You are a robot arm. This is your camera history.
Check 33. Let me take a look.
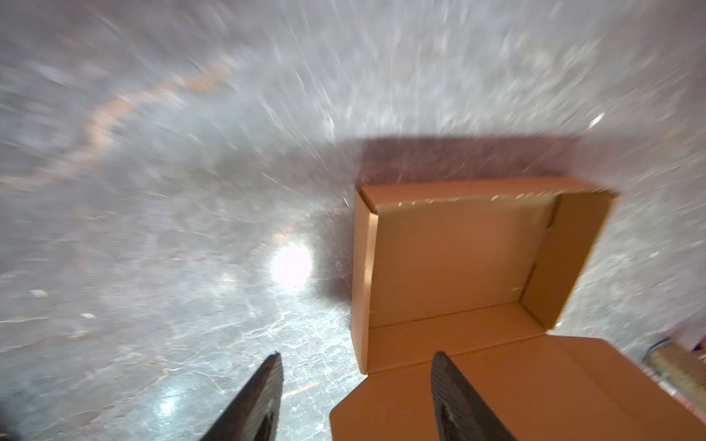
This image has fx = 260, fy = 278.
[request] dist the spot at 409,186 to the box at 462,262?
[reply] Approximately 103mm
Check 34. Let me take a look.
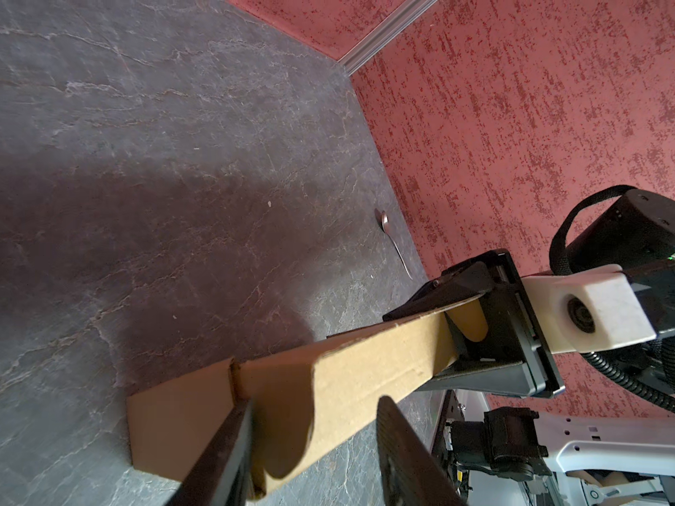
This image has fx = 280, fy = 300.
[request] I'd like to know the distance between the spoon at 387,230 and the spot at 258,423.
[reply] Approximately 536mm
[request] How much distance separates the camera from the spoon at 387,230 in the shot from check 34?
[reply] Approximately 609mm
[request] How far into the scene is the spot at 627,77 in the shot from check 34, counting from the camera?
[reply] Approximately 551mm
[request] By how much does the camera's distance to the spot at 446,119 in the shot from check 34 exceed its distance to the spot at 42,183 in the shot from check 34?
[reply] Approximately 521mm
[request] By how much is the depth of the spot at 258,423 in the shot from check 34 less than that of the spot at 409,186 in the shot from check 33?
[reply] 94mm
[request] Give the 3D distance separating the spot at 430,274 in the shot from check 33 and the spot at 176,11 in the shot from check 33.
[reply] Approximately 244mm
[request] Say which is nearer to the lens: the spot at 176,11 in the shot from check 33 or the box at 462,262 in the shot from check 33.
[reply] The spot at 176,11 in the shot from check 33
